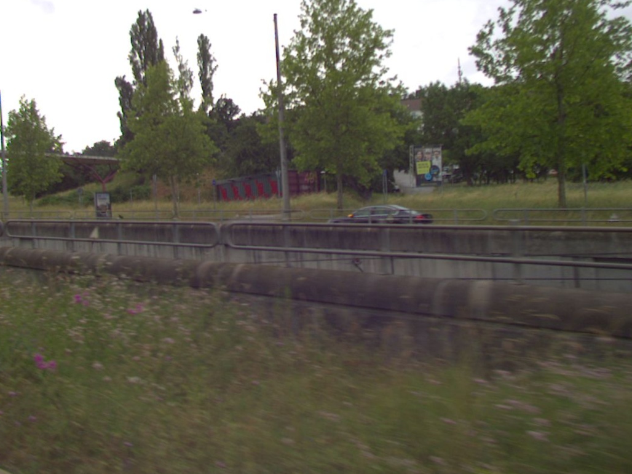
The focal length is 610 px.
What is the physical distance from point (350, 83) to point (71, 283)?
26.1 meters

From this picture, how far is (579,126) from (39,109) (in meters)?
46.1

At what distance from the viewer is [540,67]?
2792 cm

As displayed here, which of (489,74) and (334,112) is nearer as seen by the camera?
(489,74)

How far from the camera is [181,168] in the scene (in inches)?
1680

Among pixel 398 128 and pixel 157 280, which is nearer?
pixel 157 280

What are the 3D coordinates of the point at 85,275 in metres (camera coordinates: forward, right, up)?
(6.36, -2.48, -0.40)

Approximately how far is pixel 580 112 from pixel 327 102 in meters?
11.6

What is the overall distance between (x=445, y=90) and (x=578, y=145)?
3574cm

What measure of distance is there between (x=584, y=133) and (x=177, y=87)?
2663 centimetres

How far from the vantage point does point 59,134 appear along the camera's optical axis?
55.4 m

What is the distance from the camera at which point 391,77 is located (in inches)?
1507

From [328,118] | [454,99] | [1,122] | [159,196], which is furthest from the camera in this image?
[159,196]

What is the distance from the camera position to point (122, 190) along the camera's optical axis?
7580 cm

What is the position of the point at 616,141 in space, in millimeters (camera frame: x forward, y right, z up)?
(28739, 13114, 4154)

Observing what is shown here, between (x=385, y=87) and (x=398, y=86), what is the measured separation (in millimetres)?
677

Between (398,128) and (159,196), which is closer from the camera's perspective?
(398,128)

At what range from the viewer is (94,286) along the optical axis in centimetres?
733

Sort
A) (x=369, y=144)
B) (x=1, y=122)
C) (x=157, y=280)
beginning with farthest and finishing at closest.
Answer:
(x=1, y=122) → (x=369, y=144) → (x=157, y=280)

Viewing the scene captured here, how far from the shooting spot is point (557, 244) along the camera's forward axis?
46.6ft

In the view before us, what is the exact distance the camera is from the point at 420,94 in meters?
64.6

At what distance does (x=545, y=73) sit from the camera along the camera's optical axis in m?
28.4

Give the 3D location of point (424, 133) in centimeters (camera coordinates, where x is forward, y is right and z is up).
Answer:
(6611, 1118, 1070)
